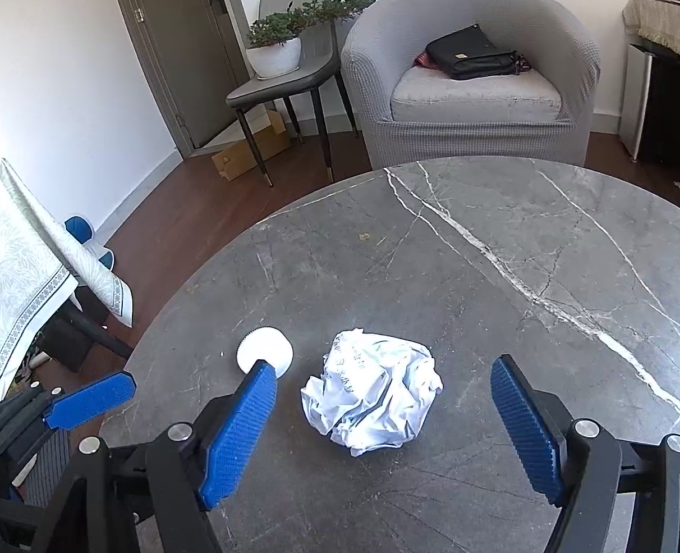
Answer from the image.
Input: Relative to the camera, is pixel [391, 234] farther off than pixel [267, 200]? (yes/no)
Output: no
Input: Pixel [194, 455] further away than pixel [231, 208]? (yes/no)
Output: no
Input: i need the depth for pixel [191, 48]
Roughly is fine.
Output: 1.9 metres or so.
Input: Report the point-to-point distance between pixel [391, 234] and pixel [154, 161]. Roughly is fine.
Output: 2.2 metres
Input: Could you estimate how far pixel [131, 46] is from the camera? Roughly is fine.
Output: It's 1.5 metres away.
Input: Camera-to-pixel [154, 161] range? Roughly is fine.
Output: 1.9 metres, roughly.
